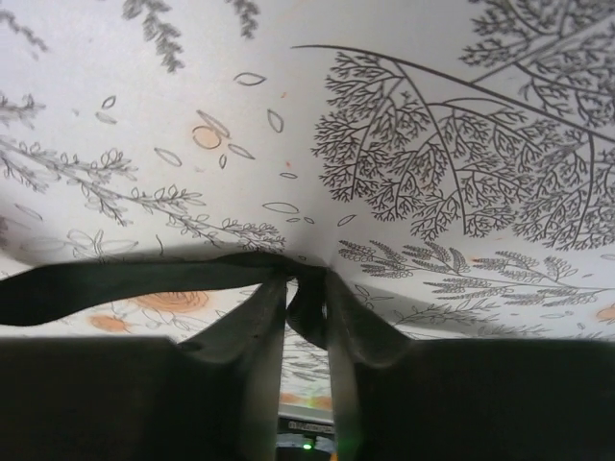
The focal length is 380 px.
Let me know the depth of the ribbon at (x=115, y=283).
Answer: 5.9 in
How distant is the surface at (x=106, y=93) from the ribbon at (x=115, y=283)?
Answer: 3.4 in
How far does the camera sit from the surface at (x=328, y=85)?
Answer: 3.4 in
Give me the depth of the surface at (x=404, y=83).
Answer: 3.3 in
